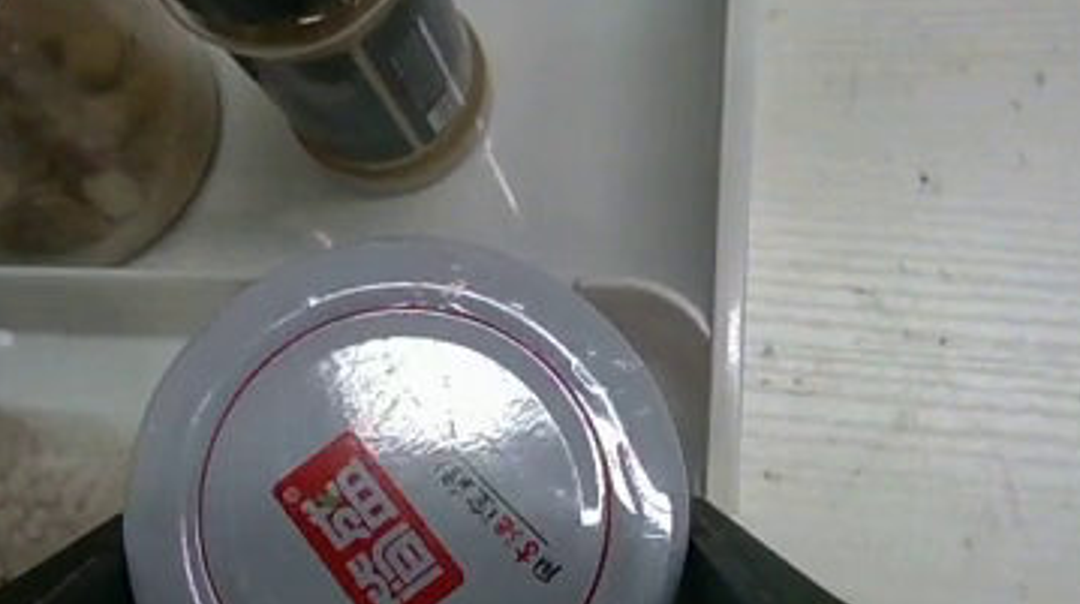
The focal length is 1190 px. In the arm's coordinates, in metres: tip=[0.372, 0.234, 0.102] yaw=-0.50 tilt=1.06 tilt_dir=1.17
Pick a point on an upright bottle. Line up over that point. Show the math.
Upright bottle: pixel (395, 443)
Going straight down, the gripper lands at: (417, 533)
Error right in the image ≈ 0.004 m
Error up in the image ≈ 0.008 m
Image right, in the arm's axes = (cos(yaw), sin(yaw)) = (cos(-0.50), sin(-0.50)) = (0.878, -0.479)
Image up, in the arm's axes = (-sin(yaw), cos(yaw)) = (0.479, 0.878)
Move = error right × image right + error up × image up = 0.004 × (0.878, -0.479) + 0.008 × (0.479, 0.878) = (0.007, 0.005) m
Target = tip + move = (0.372, 0.234) + (0.007, 0.005) = (0.379, 0.239) m
Distance to move = √(0.007² + 0.005²) = 0.009 m
Lined up to begin with (within 0.02 m)? 0.009 < 0.02, so yes
